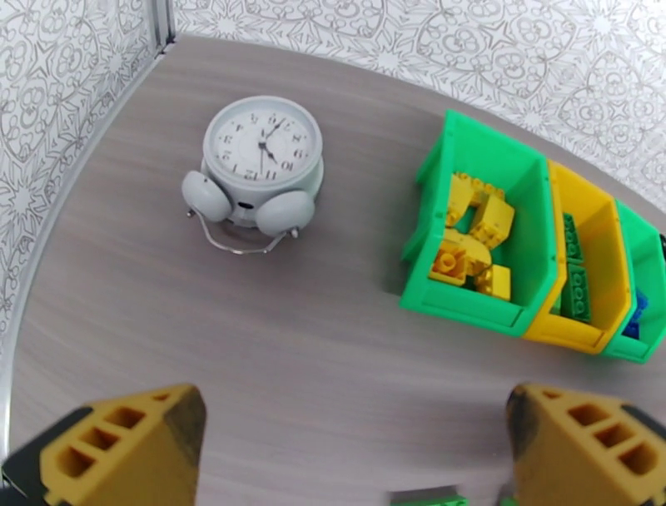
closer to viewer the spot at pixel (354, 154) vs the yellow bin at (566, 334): yellow bin at (566, 334)
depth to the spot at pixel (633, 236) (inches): 14
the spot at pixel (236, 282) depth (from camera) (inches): 11
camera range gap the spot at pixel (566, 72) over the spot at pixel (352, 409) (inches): 5
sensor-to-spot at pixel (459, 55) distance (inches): 16
